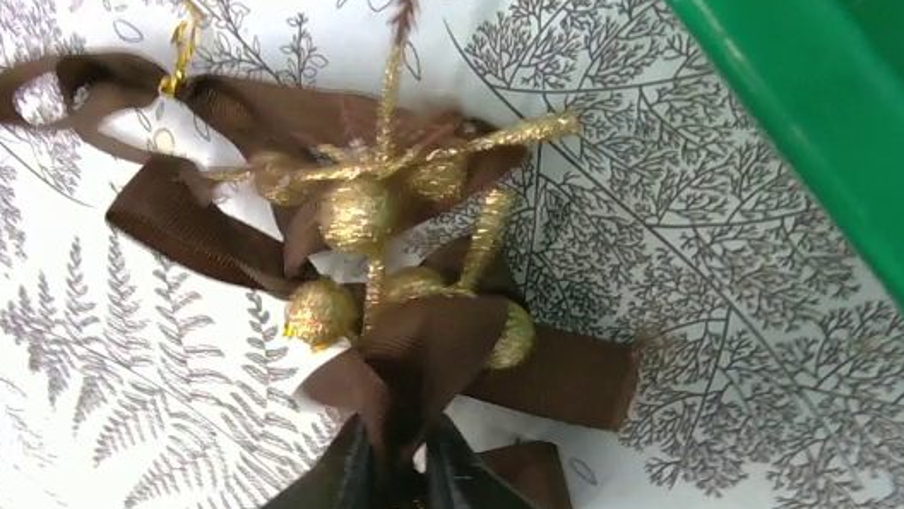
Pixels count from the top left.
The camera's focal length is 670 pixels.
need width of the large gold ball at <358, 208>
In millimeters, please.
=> 16 millimeters.
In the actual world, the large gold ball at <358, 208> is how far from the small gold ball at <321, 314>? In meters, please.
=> 0.028 meters.
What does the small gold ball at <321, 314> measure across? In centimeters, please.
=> 1.6 centimeters.
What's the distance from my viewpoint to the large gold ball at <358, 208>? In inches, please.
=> 5.2 inches.
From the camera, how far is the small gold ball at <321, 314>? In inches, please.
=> 5.9 inches.
